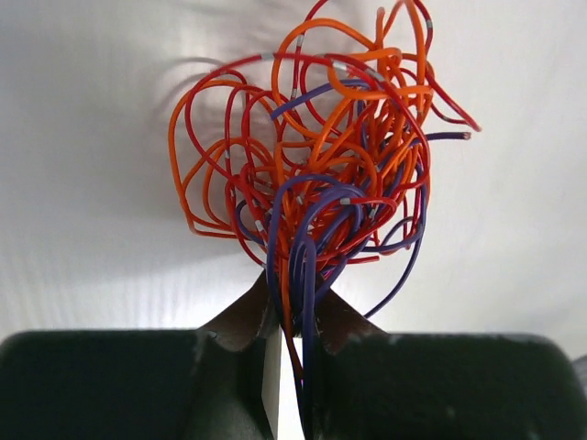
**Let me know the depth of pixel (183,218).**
~132 mm

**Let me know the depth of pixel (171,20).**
~105 mm

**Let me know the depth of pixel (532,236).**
~255 mm

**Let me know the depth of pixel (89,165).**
~116 mm

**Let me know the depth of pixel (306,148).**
~143 mm

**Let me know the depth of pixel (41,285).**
~123 mm

